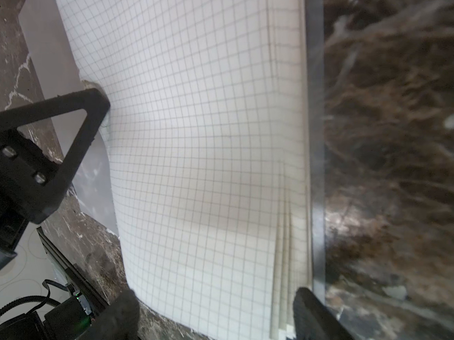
teleop check: sideways distance from claw to the larger white lined notebook seen at 186,38? Measure in cm.
1.4 cm to the left
Along the gripper's pointing direction, would the larger white lined notebook seen at 186,38 lie beyond a 9 cm advance?
no
What's the image-vertical offset of the larger white lined notebook seen at 186,38 from the gripper's line in the wrist camera? Measure in cm.
9.0 cm up
